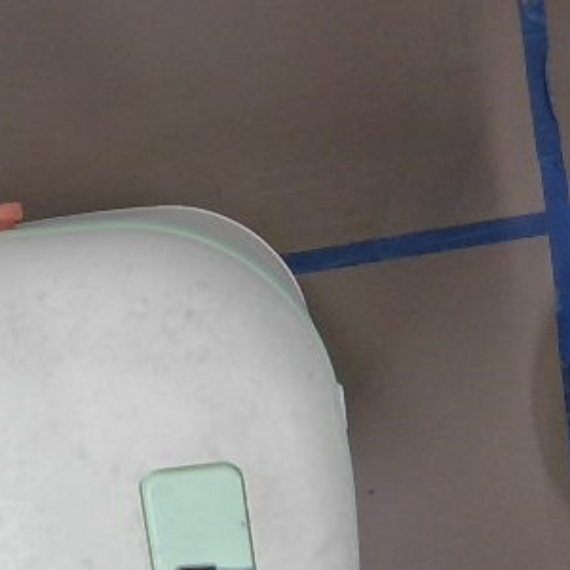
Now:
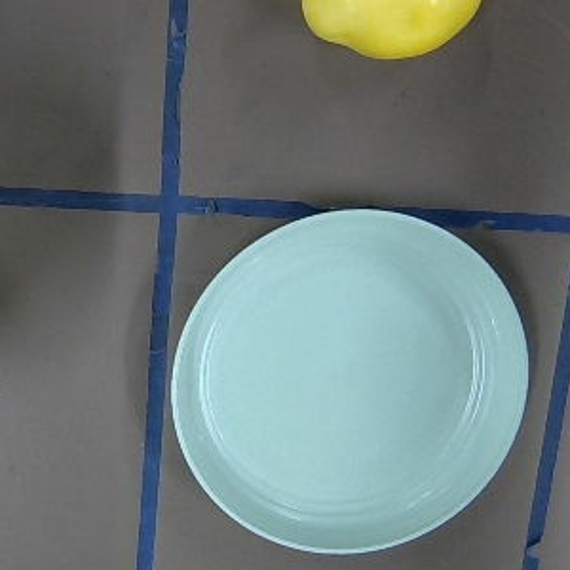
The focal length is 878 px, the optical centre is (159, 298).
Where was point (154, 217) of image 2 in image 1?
[542, 241]
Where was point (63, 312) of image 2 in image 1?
[443, 385]
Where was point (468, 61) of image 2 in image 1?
out of view
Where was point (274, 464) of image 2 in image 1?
out of view
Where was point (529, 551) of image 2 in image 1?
out of view
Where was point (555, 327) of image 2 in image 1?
out of view
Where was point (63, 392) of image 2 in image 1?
[461, 485]
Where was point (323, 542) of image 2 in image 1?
out of view
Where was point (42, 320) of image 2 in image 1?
[418, 399]
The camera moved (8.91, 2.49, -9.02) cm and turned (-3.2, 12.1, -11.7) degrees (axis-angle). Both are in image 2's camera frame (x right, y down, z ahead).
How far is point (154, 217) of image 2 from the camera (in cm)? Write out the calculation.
In image 1: (542, 241)
Lens distortion: small
With the camera's turn undone = (542, 241) rotated by (3.2, -12.1, 11.7) degrees = (347, 253)
Shift in x = 347 - 154 = 193 px
Pixels from centre = 347 - 159 = 188 px
Depth = (focal length * move right - pixels from centre * move ahead) / shift = (878 * 8.91 - 188 * (-9.02)) / 193 = (7822.98 - (-1695.76)) / 193 = 9518.74 / 193 = 49.3 cm
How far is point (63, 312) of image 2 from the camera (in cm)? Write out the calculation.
In image 1: (443, 385)
Lens distortion: small
With the camera's turn undone = (443, 385) rotated by (3.2, -12.1, 11.7) degrees = (232, 368)
Shift in x = 232 - 63 = 169 px
Pixels from centre = 232 - 159 = 73 px
Depth = (focal length * move right - pixels from centre * move ahead) / shift = (878 * 8.91 - 73 * (-9.02)) / 169 = (7822.98 - (-658.46)) / 169 = 8481.44 / 169 = 50.2 cm
